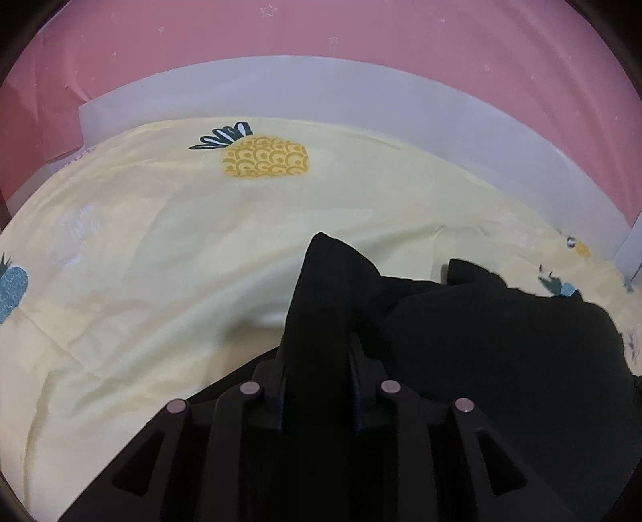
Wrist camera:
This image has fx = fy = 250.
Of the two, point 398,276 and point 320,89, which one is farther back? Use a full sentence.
In this photo, of point 398,276 and point 320,89, the more distant one is point 320,89.

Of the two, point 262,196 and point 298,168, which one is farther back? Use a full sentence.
In this photo, of point 262,196 and point 298,168, the more distant one is point 298,168.

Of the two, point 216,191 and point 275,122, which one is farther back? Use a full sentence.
In this photo, of point 216,191 and point 275,122, the more distant one is point 275,122.

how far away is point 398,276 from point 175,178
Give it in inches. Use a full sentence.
Point 398,276 lies at a distance from point 175,178 of about 10.6 inches.

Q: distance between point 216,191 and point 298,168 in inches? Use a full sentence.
The actual distance between point 216,191 and point 298,168 is close to 4.0 inches.

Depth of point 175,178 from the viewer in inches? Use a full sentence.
The depth at point 175,178 is 9.8 inches.

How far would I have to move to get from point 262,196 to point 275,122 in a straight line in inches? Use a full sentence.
The 3D distance between point 262,196 and point 275,122 comes to 7.6 inches.

